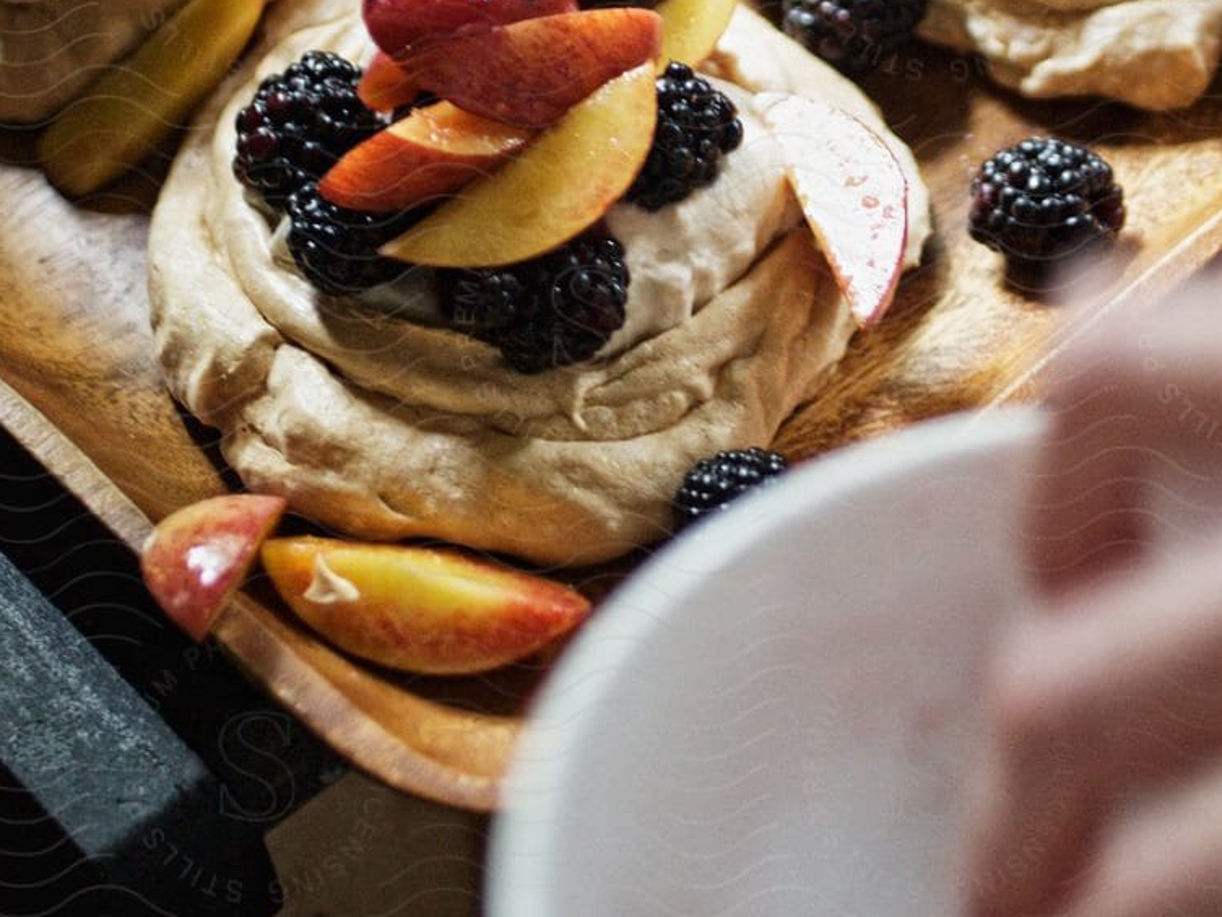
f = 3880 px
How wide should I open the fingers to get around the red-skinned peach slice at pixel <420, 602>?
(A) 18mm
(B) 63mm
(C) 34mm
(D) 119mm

(A)

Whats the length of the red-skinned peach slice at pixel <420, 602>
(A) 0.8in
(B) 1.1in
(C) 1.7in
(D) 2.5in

(C)

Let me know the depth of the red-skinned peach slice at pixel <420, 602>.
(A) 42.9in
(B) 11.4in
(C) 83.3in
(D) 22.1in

(D)

